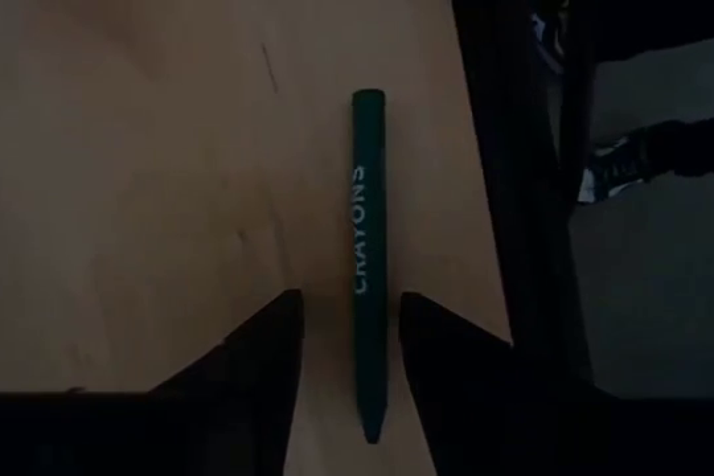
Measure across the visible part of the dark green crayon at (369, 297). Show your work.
Actual size ≈ 9.1 cm
Endpoints: (367, 89), (372, 443)
Size in the image = sqrt((372 - 367)^2 + (443 - 89)^2) = 354 px
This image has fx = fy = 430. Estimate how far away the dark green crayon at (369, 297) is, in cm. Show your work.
Depth = focal length * actual size / size in the image = 430 * 9.1 / 354 = 11.1 cm
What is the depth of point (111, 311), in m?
0.11
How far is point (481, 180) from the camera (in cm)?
11.7
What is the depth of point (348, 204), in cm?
11.4
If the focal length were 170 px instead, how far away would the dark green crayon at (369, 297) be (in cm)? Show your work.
Depth = focal length * actual size / size in the image = 170 * 9.1 / 354 = 4.4 cm
